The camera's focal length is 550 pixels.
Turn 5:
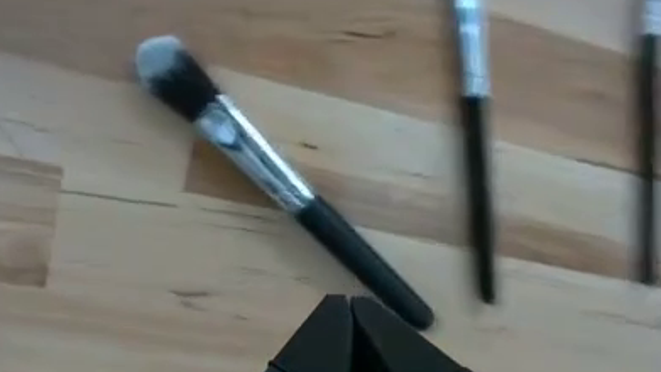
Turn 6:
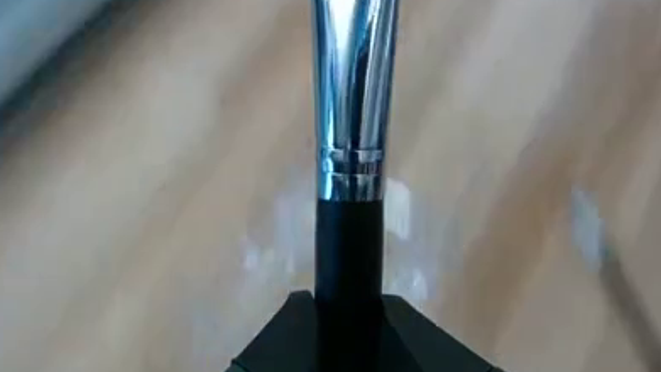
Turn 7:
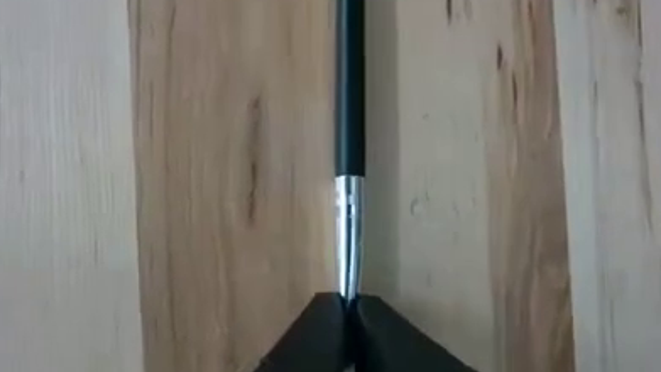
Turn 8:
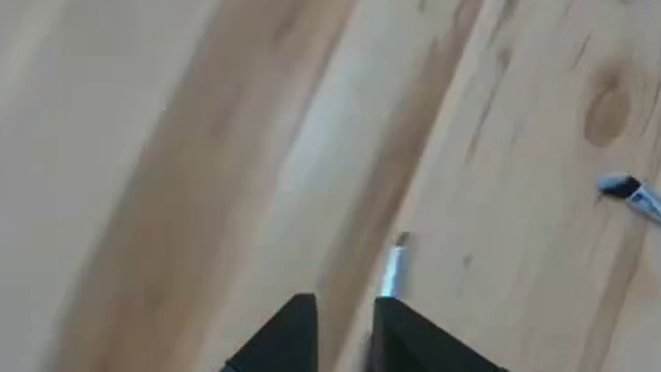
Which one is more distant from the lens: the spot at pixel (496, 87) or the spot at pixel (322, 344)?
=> The spot at pixel (496, 87) lies farther out.
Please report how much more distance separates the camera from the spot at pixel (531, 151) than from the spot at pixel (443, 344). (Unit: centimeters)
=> I'd say 13.1 cm.
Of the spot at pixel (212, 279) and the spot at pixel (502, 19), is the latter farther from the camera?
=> Yes
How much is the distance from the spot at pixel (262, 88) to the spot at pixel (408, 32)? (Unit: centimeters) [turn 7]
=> Estimated: 3.2 cm.
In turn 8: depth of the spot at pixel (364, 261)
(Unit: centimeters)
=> Roughly 18.9 cm.
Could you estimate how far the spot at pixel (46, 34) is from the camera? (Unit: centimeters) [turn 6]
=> I'd say 32.1 cm.
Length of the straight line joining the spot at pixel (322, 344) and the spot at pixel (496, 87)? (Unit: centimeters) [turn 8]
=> roughly 11.6 cm
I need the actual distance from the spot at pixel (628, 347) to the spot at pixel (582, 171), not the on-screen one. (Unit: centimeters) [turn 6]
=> Just about 10.4 cm.
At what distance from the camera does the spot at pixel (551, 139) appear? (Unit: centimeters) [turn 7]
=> That's 11.6 cm.
